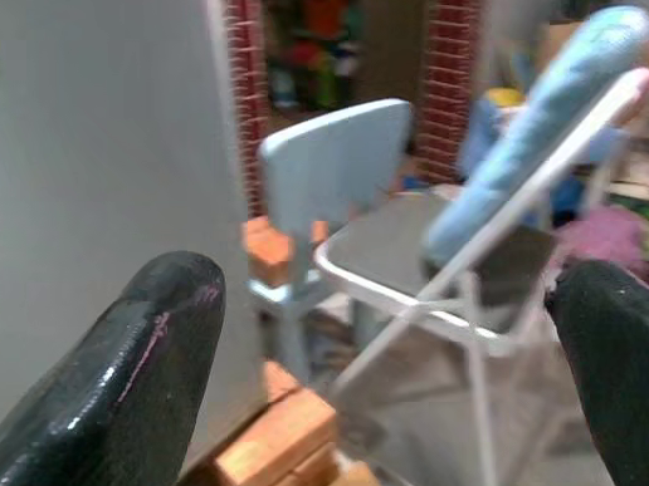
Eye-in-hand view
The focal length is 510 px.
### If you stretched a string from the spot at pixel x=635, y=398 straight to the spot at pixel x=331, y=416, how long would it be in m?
0.815

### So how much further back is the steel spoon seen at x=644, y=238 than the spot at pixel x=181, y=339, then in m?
no steel spoon in this image

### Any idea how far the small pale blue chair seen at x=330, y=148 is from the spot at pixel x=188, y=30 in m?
0.356

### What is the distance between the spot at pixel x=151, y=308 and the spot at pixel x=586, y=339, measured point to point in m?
0.072

